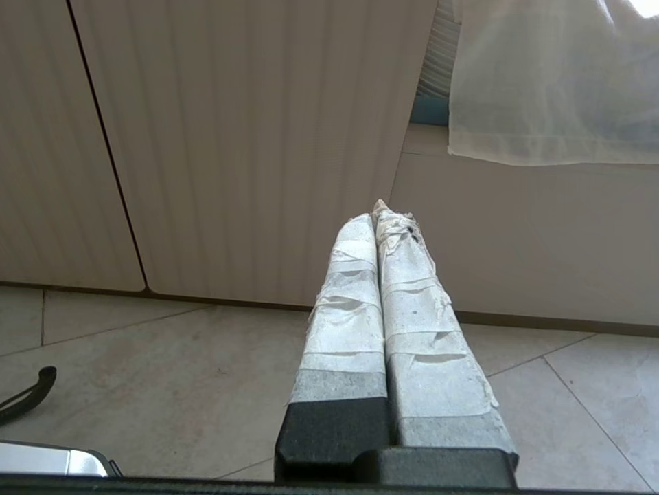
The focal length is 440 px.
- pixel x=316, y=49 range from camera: 20.9 inches
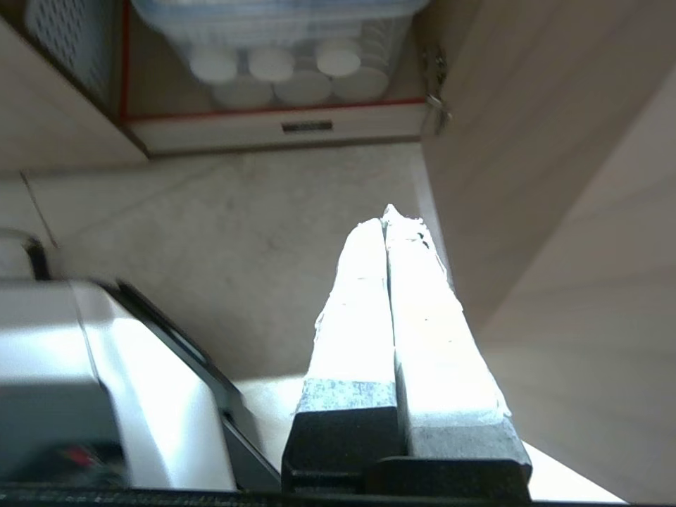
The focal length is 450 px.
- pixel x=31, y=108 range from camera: 19.3 inches
